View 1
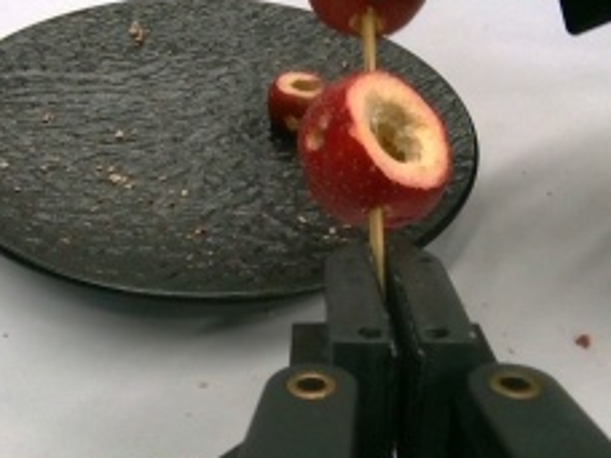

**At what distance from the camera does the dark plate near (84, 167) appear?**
About 21.8 centimetres.

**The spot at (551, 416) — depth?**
About 6.4 centimetres.

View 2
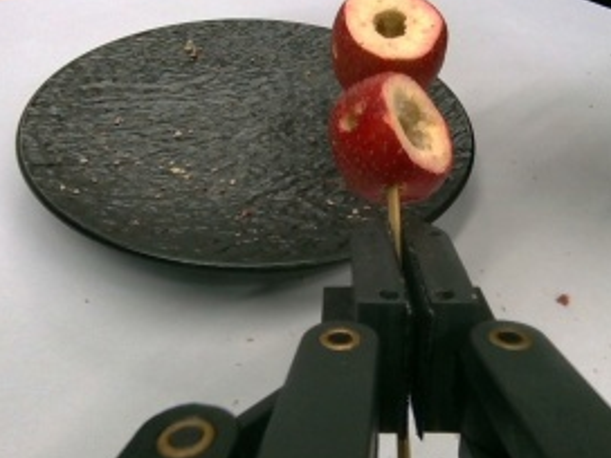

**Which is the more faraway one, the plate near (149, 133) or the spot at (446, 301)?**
The plate near (149, 133).

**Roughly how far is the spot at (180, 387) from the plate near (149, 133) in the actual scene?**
About 12.9 centimetres.

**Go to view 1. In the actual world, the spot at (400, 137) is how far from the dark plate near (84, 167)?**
About 14.7 centimetres.

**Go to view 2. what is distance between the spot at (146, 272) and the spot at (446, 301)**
About 14.5 centimetres.

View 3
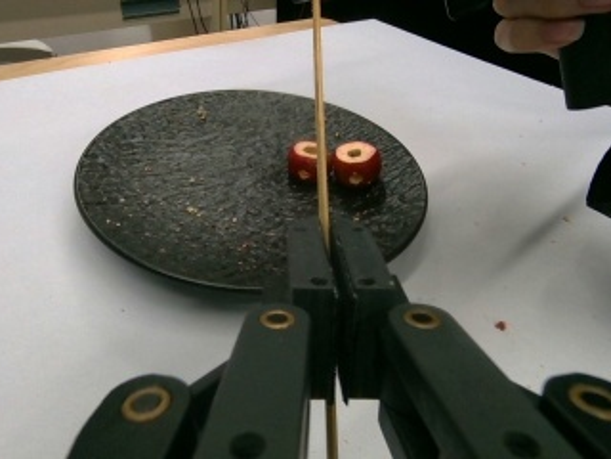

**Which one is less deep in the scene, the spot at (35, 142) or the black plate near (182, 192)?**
The black plate near (182, 192).

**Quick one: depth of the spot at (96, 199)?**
About 21.3 centimetres.

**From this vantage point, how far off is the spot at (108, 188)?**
About 22.5 centimetres.

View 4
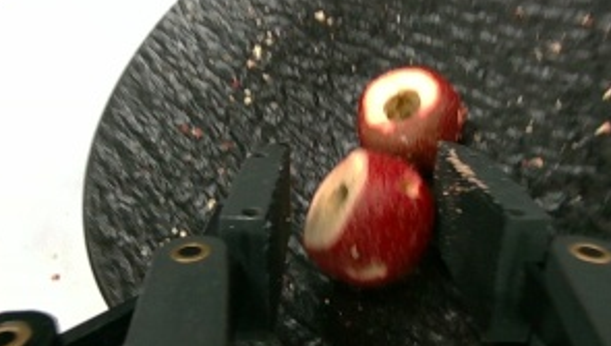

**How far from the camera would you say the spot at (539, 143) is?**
About 11.1 centimetres.

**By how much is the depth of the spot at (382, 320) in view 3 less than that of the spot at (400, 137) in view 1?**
3.5 centimetres.

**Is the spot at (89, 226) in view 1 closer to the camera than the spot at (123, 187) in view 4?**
No.

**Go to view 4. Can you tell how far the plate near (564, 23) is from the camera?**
About 12.3 centimetres.

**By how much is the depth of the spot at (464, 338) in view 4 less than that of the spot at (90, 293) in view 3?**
11.9 centimetres.

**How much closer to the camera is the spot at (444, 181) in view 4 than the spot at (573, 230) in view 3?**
19.1 centimetres.

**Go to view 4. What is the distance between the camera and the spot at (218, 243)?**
About 7.1 centimetres.

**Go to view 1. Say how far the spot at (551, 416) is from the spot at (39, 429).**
About 13.8 centimetres.

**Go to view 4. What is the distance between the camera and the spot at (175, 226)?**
About 15.0 centimetres.

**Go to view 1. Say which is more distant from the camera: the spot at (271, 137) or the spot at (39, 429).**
The spot at (271, 137).

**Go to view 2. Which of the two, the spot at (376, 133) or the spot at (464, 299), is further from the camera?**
The spot at (376, 133).

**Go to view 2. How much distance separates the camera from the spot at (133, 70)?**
About 27.1 centimetres.

